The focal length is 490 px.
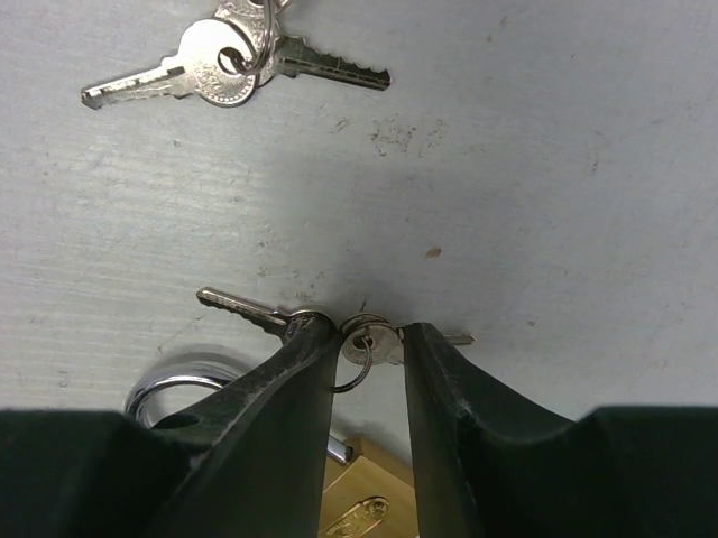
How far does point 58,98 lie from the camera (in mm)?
119

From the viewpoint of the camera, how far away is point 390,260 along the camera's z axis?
14.3 centimetres

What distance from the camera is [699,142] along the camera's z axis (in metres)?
0.129

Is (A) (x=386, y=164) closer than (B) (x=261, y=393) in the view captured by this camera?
No

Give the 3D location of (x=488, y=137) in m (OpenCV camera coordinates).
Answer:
(0.034, -0.035, 0.127)

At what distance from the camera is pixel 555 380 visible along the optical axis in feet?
0.554

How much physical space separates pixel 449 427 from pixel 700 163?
0.114 metres

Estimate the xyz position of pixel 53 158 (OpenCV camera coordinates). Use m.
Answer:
(-0.078, -0.028, 0.126)

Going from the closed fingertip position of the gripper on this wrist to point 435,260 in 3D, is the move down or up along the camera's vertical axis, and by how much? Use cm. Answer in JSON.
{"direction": "up", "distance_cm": 2.0}

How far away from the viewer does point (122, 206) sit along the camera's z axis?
0.133 meters

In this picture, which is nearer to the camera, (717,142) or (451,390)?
(451,390)

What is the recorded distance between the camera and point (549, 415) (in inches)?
2.97

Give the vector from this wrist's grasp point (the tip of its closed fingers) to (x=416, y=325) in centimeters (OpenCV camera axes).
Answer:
(1.4, -0.2, -1.2)

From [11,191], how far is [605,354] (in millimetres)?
186

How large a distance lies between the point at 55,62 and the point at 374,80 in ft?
0.245

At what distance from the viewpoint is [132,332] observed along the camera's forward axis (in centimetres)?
15.3

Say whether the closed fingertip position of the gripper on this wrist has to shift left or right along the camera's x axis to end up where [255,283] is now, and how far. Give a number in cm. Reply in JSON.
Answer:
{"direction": "left", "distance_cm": 3.4}

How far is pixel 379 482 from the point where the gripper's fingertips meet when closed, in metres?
0.061

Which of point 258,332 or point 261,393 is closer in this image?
point 261,393

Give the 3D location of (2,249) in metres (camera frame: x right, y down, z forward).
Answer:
(-0.099, -0.005, 0.138)

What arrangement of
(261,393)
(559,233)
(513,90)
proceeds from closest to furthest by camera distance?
(261,393) → (513,90) → (559,233)

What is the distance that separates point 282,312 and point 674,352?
0.444 feet

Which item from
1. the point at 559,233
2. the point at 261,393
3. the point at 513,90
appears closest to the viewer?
the point at 261,393

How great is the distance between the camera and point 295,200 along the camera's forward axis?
0.438 ft

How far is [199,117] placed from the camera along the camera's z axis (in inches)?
4.82

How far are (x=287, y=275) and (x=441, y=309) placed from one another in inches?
1.92
